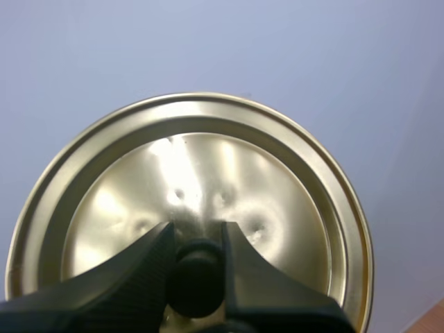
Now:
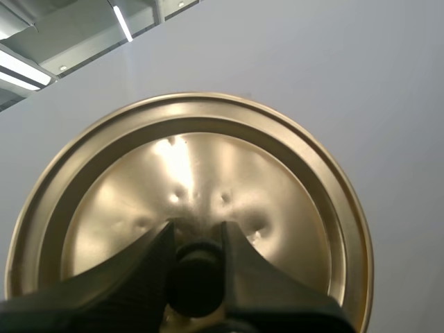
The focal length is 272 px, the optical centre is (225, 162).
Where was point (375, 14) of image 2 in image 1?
out of view
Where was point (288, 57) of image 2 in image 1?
out of view
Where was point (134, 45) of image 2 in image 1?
out of view
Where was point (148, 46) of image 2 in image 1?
out of view
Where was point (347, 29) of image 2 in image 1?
out of view
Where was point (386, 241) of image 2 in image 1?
hidden
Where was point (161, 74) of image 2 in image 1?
out of view
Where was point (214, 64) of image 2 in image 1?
out of view
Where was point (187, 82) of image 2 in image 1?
out of view
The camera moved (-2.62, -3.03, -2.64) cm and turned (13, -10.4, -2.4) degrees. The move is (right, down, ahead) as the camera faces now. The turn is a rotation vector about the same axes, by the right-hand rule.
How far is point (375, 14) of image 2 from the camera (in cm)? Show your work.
Match in image 1: out of view, so can't triangulate
Estimated depth ≈ 35.9 cm
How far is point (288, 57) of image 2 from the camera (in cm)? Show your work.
Match in image 1: out of view, so can't triangulate
Estimated depth ≈ 34.5 cm
